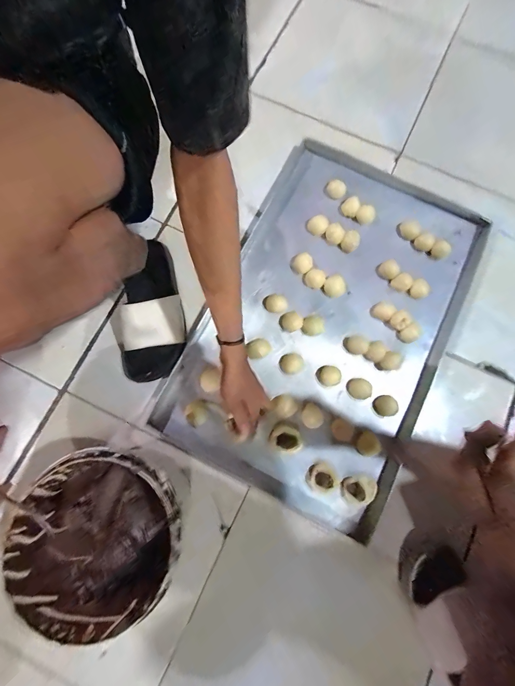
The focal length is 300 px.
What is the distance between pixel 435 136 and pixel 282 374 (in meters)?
1.578

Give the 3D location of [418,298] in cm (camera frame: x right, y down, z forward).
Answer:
(33.3, -9.2, 63.0)

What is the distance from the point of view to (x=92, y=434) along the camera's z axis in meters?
0.570

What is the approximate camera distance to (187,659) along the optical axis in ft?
1.535

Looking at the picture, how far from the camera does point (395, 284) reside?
2.071 feet

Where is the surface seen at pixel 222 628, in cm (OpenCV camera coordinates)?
(-5.7, 47.3, 50.3)

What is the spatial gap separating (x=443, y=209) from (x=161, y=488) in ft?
2.590

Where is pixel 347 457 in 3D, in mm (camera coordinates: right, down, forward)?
(167, 213, 565)

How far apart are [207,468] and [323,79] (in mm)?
1137

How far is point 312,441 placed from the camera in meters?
0.579

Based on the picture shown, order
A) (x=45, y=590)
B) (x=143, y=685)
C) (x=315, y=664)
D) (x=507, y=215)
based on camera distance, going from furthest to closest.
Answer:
(x=507, y=215)
(x=315, y=664)
(x=143, y=685)
(x=45, y=590)

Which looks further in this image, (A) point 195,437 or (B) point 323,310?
(B) point 323,310

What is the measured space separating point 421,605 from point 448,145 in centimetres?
176.5

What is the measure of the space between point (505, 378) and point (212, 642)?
717 mm

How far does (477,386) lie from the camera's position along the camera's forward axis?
59.8 centimetres

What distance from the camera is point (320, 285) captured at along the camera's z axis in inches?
24.89

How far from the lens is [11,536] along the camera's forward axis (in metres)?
0.398

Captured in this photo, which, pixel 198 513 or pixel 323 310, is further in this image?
pixel 323 310

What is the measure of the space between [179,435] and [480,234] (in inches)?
29.66

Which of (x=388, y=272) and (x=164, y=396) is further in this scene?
(x=388, y=272)

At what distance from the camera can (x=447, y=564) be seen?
0.525m

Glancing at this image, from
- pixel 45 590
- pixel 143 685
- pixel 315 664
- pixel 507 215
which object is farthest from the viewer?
pixel 507 215

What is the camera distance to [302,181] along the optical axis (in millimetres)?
679
